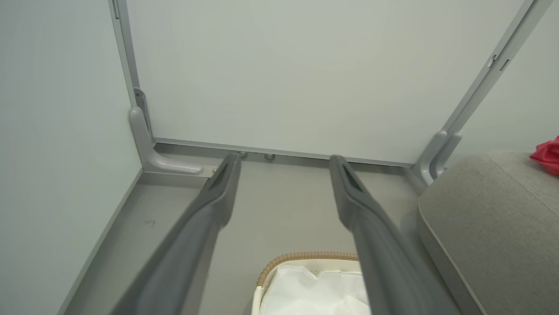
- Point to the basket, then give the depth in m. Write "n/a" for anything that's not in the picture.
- (305, 257), 0.42 m
